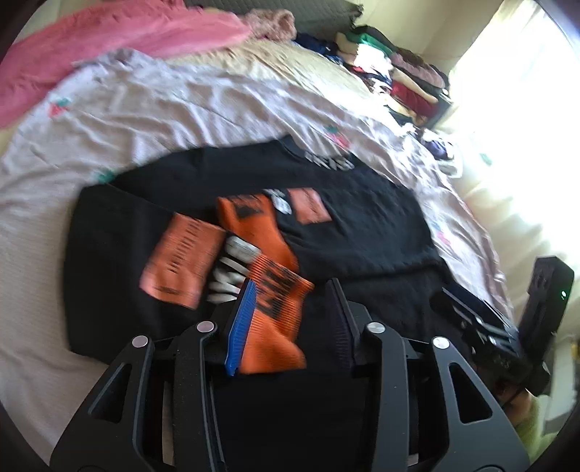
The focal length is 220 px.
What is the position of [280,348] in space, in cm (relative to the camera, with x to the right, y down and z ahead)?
(-0.7, 8.0, 13.8)

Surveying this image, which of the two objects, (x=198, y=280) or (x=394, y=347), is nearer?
(x=394, y=347)

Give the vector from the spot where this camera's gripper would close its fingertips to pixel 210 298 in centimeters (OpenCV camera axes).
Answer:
(-5.3, 1.1, 0.8)

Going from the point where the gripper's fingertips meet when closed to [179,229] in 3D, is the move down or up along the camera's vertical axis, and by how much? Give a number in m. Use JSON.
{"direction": "up", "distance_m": 0.036}

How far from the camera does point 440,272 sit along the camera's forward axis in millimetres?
300

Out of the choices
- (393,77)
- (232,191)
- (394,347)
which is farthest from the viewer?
(393,77)

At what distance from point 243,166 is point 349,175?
0.569ft

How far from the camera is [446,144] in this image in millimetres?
1292

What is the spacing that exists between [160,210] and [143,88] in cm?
27.4

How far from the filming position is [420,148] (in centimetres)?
63.1

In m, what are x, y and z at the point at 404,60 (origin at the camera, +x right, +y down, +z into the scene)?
(0.912, -1.357, 1.202)

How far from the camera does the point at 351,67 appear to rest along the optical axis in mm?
1257

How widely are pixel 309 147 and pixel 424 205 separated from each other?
0.273 m

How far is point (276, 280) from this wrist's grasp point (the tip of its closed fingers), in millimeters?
36

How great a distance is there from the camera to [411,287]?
256mm

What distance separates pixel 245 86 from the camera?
0.383m

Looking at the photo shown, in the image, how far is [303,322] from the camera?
175 mm

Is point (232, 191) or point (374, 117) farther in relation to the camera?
point (374, 117)

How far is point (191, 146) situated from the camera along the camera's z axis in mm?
231

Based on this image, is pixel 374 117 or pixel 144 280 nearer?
pixel 144 280

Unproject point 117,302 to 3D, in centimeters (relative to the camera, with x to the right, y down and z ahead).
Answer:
(-12.4, 5.1, 11.9)

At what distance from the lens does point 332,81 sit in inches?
31.87

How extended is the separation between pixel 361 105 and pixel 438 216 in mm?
552

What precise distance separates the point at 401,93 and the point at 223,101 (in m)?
1.628

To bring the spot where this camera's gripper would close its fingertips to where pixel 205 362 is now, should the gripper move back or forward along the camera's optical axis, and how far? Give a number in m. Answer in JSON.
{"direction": "back", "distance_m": 0.069}

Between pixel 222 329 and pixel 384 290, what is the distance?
209 mm

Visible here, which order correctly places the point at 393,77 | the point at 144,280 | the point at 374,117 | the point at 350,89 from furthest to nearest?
the point at 393,77 → the point at 350,89 → the point at 374,117 → the point at 144,280
